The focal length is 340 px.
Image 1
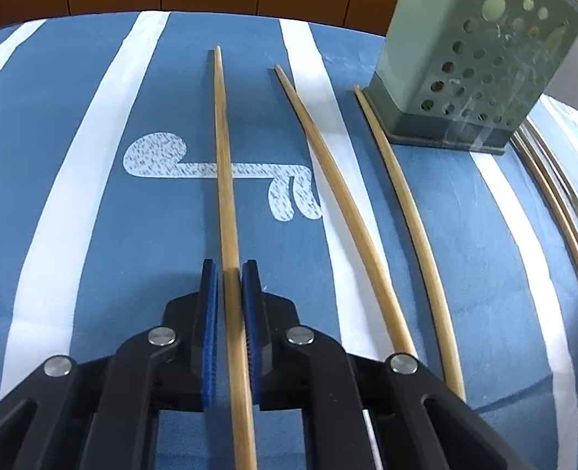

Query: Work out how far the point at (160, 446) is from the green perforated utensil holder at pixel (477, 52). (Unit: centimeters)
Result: 23.8 cm
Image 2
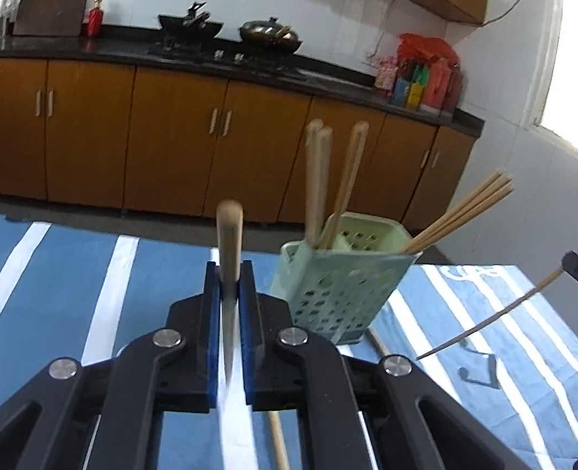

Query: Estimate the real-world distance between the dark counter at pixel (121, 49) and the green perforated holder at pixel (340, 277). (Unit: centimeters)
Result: 138.8 cm
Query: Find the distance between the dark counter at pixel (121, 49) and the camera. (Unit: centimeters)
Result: 114.4 cm
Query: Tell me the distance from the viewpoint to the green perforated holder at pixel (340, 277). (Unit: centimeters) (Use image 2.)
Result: 31.5 cm
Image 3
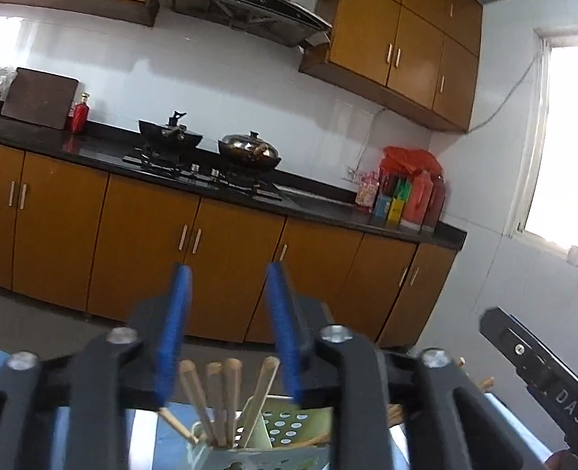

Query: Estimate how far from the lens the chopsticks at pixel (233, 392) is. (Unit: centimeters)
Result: 16.2 cm
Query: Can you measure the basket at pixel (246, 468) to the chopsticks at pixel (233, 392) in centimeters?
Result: 13.9 cm
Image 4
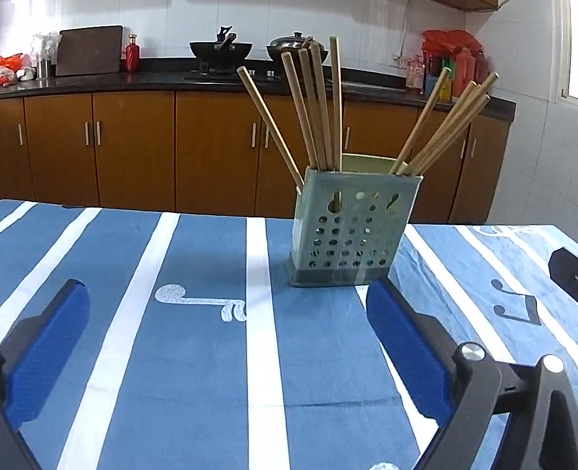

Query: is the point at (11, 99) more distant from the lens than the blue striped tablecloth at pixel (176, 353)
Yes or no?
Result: yes
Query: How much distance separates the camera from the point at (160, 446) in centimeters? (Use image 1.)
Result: 9.4 cm
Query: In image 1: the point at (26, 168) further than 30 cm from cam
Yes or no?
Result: no
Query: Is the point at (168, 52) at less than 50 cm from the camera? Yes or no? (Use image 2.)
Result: no
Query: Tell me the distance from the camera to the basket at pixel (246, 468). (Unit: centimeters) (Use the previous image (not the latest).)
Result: 23.6 cm
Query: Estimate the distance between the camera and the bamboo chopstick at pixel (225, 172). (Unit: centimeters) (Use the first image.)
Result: 15.8 cm
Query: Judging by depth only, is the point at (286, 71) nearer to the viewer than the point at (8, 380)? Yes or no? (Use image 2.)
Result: no
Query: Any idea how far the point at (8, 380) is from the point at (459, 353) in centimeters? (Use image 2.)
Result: 54.9 cm
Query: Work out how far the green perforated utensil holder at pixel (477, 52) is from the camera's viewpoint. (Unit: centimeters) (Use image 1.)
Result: 15.1 cm
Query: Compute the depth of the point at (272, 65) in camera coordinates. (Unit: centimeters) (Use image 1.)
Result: 22.6 cm
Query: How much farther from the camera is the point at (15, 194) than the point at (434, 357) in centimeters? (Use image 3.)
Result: 95.0 cm
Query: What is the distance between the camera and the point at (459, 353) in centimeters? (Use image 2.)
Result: 43.3 cm
